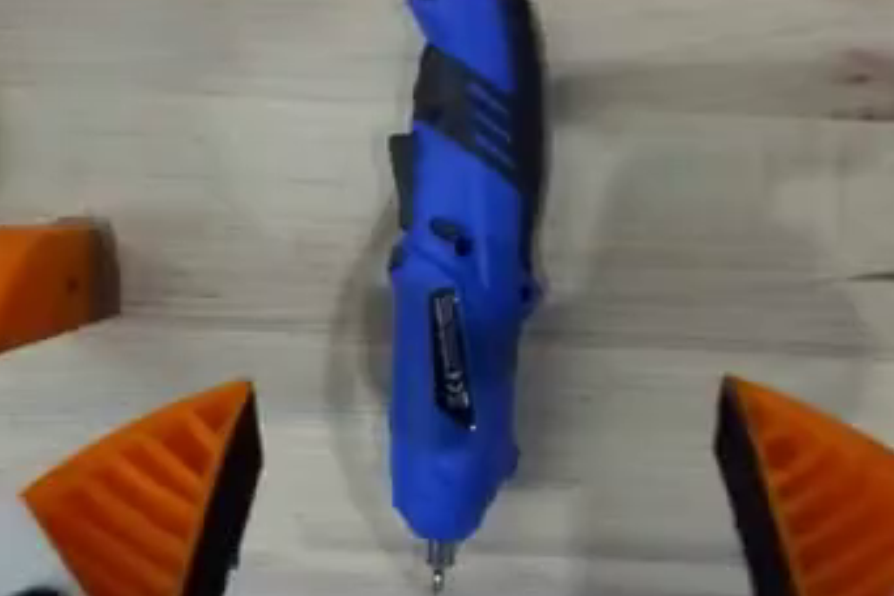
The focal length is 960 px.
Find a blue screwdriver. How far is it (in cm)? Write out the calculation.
Position in the image: (469, 152)
Opposite edges: (393, 283), (537, 283)
Apparent span = 537 - 393 = 144 px
True span ≈ 5.2 cm
Distance = focal length · true span / apparent span = 960 · 5.2 / 144 = 34.7 cm
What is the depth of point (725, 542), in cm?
39.1
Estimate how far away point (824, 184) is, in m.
0.366
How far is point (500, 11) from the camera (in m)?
0.326
